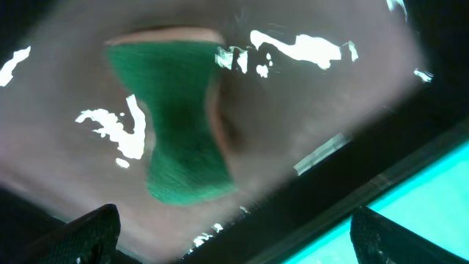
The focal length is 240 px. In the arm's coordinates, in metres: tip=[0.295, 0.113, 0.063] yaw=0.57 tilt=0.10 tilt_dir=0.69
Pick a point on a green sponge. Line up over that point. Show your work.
Green sponge: pixel (183, 132)
Going straight down, the gripper lands at: (226, 164)
Error right in the picture ~ -0.022 m
Error up in the picture ~ 0.020 m
Picture right, in the arm's axes = (cos(yaw), sin(yaw)) = (cos(0.57), sin(0.57)) = (0.842, 0.540)
Picture up, in the arm's axes = (-sin(yaw), cos(yaw)) = (-0.540, 0.842)
Move = error right * picture right + error up * picture up = -0.022 * (0.842, 0.540) + 0.020 * (-0.540, 0.842) = (-0.029, 0.005) m
Target = tip + move = (0.295, 0.113) + (-0.029, 0.005) = (0.266, 0.118) m
Length of the move = sqrt((-0.029)**2 + 0.005**2) = 0.029 m
Lined up before moving (within 0.02 m)? 0.029 >= 0.02, so no
